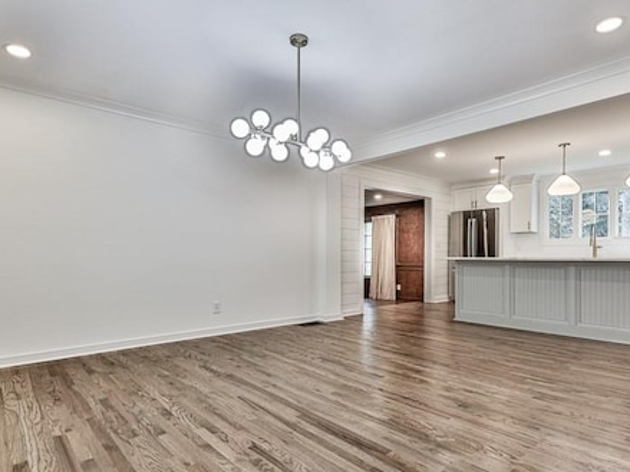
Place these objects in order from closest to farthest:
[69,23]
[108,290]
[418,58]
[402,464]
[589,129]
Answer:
[402,464], [69,23], [418,58], [108,290], [589,129]

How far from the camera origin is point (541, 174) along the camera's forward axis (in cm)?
826

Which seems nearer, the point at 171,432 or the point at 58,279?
the point at 171,432

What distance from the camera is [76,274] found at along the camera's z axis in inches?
158

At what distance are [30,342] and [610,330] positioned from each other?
21.7 ft

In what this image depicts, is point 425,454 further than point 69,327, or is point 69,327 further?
point 69,327

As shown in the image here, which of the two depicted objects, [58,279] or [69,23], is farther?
[58,279]

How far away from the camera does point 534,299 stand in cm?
585

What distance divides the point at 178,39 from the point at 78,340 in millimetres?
3137

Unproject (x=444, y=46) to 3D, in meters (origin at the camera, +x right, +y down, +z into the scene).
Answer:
(1.03, -1.54, 3.35)

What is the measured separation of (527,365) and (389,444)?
94.3 inches

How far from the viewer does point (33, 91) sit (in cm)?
382

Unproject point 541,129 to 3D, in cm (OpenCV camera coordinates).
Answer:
(293, -138, 543)

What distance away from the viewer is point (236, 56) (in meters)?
3.37

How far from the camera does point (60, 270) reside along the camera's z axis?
3914 mm

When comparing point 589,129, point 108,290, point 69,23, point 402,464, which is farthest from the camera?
point 589,129

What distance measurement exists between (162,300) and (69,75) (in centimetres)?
256

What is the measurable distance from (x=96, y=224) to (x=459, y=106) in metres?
4.24

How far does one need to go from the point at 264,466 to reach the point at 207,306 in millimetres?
3282

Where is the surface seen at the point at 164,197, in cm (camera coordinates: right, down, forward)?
(-185, -47, 472)

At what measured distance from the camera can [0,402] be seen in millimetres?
2713

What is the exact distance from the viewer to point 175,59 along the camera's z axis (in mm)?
3394

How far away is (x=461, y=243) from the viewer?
9.23 meters
